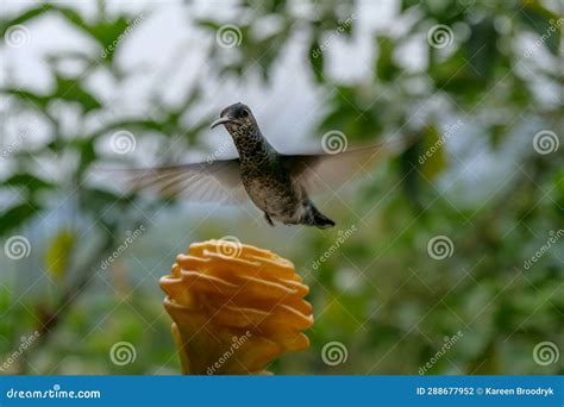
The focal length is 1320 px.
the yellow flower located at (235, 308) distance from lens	0.58 meters
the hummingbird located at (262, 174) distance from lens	0.67 meters
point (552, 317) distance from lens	0.85 meters
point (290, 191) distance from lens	0.67 meters
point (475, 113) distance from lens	0.86 meters
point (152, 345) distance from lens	0.82 meters
